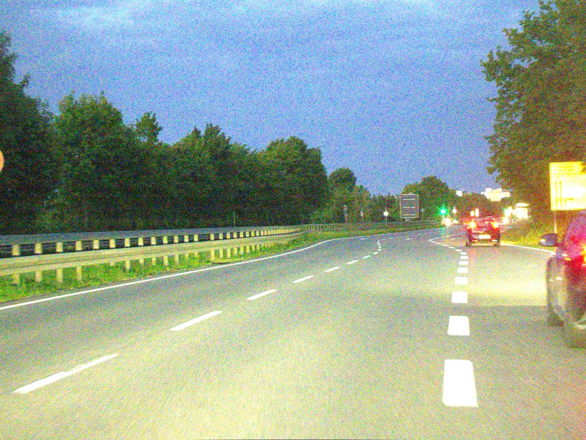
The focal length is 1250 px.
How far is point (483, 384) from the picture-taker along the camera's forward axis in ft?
36.8

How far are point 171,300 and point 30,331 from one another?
5753 millimetres

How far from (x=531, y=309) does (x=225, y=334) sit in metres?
6.33

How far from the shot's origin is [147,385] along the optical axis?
11170 mm

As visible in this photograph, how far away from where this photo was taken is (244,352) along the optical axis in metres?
13.9

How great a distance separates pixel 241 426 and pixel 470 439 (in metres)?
1.65

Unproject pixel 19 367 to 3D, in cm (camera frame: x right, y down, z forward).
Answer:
(-272, 146, 1247)

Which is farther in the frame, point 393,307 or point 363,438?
point 393,307

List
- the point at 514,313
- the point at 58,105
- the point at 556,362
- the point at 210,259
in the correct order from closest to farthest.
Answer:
the point at 556,362 → the point at 514,313 → the point at 210,259 → the point at 58,105

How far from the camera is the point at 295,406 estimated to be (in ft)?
32.6

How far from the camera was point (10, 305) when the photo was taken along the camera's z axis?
20658mm

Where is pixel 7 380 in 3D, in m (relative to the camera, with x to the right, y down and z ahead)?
(-2.62, 1.46, 11.50)

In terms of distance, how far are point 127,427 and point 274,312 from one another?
10541mm

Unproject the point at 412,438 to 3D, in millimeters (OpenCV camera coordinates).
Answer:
(824, 1493, 8642)

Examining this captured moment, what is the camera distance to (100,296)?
22.9m

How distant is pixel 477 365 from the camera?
12642 mm

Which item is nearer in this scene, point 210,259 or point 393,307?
point 393,307

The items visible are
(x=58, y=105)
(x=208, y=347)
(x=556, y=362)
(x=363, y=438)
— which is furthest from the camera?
(x=58, y=105)

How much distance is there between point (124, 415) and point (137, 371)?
2.62m

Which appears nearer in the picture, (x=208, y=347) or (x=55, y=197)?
(x=208, y=347)

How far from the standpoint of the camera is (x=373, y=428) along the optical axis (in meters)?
8.95

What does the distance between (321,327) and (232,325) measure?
1.24 metres

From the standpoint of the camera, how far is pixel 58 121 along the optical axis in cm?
7044
